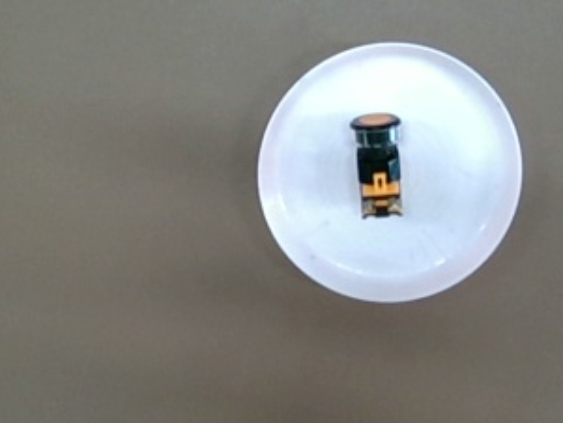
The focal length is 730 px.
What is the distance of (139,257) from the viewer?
0.56 m

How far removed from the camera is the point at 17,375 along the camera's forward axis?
0.59m

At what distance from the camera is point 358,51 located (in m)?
0.48

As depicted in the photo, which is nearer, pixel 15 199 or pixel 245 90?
pixel 245 90

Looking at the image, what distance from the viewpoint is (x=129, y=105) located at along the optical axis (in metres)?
0.53

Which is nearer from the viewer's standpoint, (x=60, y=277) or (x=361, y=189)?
(x=361, y=189)

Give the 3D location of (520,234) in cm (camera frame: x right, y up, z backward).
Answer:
(17.4, -1.7, -52.3)

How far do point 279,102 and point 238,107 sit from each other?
0.03 metres

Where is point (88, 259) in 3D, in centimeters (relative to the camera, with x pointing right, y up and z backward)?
(-14.8, -3.7, -55.9)

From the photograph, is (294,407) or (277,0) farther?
(294,407)

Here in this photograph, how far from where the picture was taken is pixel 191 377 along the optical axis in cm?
57.5

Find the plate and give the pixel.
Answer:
[459, 191]

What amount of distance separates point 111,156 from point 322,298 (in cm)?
19.0

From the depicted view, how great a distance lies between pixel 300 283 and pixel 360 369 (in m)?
0.08

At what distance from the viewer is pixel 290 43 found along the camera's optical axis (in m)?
0.51

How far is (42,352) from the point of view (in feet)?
1.91

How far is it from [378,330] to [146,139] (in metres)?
0.23

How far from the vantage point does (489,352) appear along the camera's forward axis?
546 millimetres
